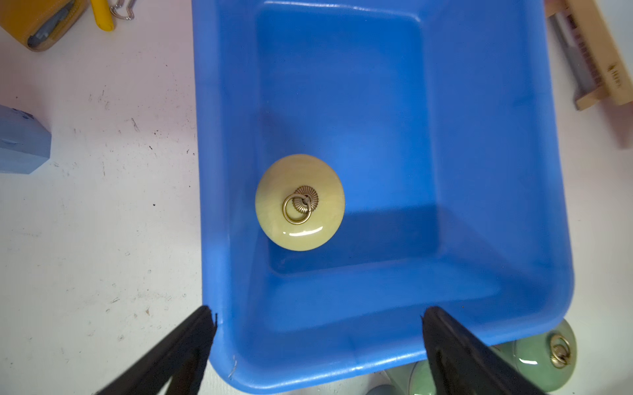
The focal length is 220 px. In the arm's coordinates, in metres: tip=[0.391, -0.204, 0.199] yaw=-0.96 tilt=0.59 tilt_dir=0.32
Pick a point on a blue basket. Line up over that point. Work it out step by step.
Blue basket: at (405, 89)
Going straight down, the gripper lands at: (289, 252)
Error right in the picture ≈ 0.159 m
Error up in the picture ≈ 0.208 m
Picture right, in the arm's axes = (cos(yaw), sin(yaw)) = (cos(-0.96), sin(-0.96)) = (0.574, -0.819)
Picture up, in the arm's axes = (-sin(yaw), cos(yaw)) = (0.819, 0.574)
Move = error right × picture right + error up × picture up = 0.159 × (0.574, -0.819) + 0.208 × (0.819, 0.574) = (0.262, -0.011) m
Target = tip + move = (0.391, -0.204) + (0.262, -0.011) = (0.653, -0.215) m
Length of the move = √(0.262² + (-0.011)²) = 0.262 m
Lined up before the move (within 0.02 m)? 0.262 ≥ 0.02, so no
